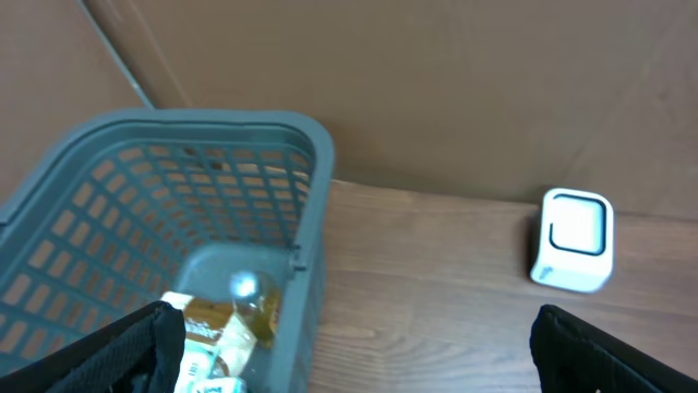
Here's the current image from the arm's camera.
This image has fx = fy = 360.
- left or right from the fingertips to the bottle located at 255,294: left
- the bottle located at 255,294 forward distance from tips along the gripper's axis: 20.4 centimetres
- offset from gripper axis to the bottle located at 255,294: left 9.4 centimetres; down 17.0 centimetres
